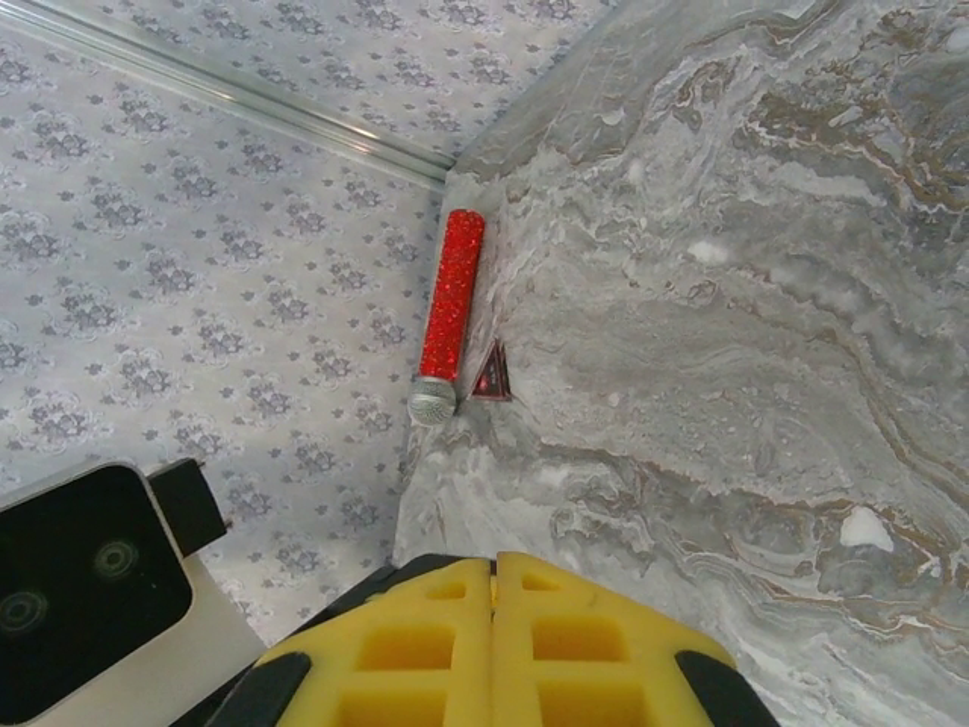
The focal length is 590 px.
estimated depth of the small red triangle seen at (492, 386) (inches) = 21.6
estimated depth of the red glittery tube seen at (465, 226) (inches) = 24.8
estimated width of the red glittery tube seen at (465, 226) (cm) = 3.8
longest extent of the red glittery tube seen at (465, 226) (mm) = 183
